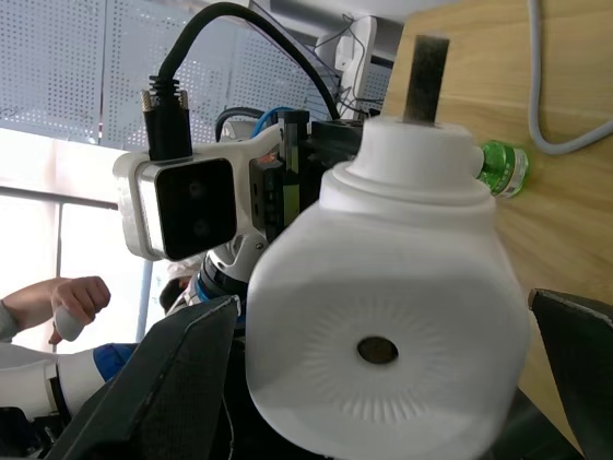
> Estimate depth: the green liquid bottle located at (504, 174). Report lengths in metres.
0.346 m
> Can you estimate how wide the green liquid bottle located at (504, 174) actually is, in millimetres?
38 mm
